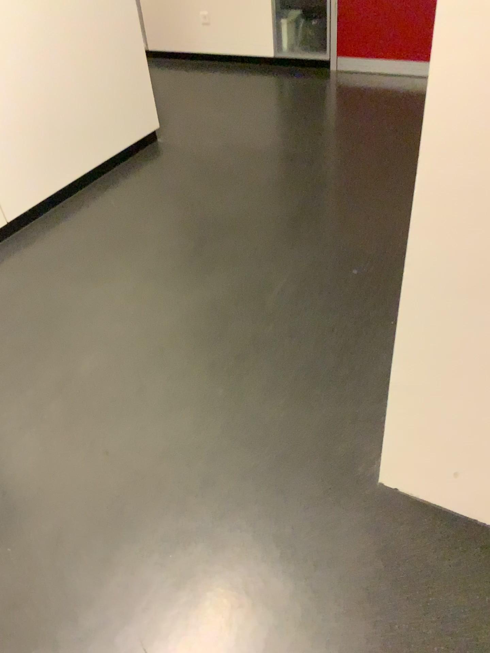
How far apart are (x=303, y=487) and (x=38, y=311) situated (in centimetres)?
134

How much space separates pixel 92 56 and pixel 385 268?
1.88 metres

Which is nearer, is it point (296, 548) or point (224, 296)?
point (296, 548)

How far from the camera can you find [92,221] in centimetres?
276

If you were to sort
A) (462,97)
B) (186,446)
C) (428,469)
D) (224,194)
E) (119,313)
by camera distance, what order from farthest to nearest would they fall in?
(224,194), (119,313), (186,446), (428,469), (462,97)

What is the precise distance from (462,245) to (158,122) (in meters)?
3.16

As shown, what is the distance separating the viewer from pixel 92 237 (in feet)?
8.66

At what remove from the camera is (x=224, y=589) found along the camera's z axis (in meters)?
1.30

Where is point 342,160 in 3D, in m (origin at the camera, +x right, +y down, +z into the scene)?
(0.55, -0.89, 3.05)

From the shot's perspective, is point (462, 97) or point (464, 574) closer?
point (462, 97)

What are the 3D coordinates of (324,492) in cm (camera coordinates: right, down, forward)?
(22, 47, 147)

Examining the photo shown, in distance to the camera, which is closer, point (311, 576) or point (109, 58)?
point (311, 576)

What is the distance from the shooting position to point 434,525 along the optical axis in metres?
1.37

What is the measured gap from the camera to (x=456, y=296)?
1004 millimetres

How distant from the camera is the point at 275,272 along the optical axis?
2.28 meters

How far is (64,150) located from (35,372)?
54.8 inches

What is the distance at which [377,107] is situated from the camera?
3.63 meters

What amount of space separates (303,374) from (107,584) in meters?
0.86

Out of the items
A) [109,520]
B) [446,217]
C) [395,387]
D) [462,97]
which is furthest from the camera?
[109,520]

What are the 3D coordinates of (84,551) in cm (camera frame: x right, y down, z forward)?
(-41, 60, 140)

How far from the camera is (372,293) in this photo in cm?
212

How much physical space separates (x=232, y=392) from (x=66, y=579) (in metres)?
0.71

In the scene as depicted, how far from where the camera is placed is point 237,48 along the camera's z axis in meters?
4.49
